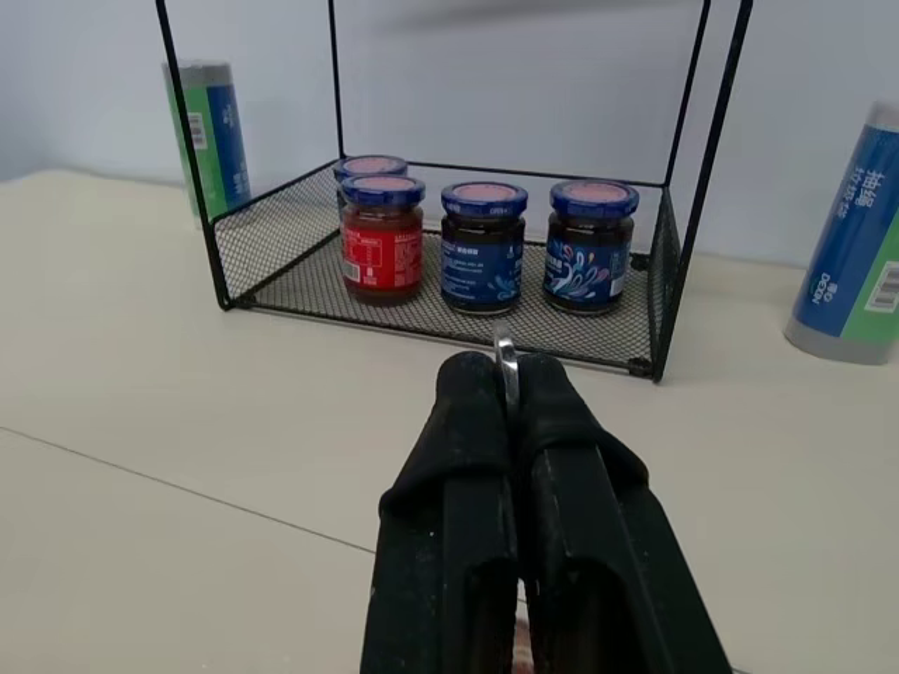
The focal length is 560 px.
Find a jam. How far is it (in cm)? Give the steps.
Location: (592, 223)
Edge pixels: (585, 314), (596, 179)
Apparent size = √((596 - 585)² + (314 - 179)²) = 135 px
Actual size ≈ 9.2 cm
Depth = focal length × actual size / apparent size = 560 × 9.2 / 135 = 38.2 cm
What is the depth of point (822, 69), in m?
0.392
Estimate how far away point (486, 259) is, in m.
0.355
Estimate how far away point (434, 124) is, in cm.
51.1
